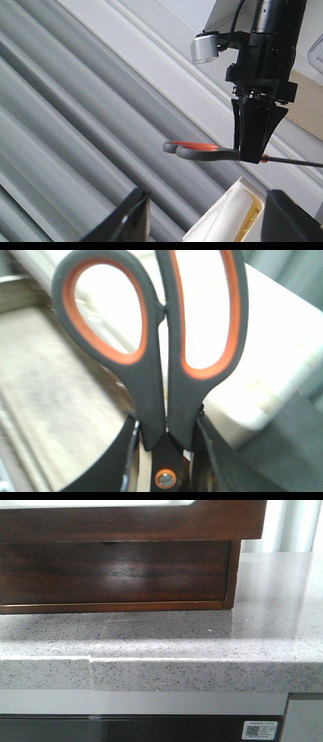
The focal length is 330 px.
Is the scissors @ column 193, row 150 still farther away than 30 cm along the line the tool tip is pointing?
Nope.

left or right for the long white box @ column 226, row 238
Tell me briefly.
Right!

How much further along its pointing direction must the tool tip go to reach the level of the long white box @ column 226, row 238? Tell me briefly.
Estimated 20.8 cm.

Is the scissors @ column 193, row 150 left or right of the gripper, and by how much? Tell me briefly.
Roughly 0.9 cm left.

